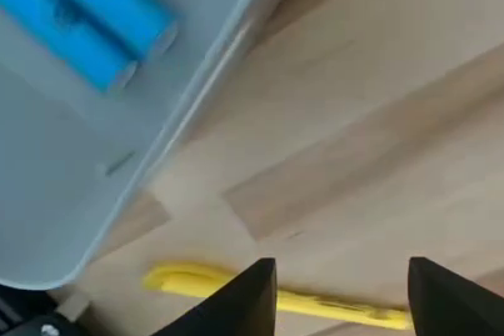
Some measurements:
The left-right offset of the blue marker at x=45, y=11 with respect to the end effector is 10.2 cm left.
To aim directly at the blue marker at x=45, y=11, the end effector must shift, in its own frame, up.
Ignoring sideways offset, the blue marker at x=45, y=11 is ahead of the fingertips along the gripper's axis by 5.9 cm.
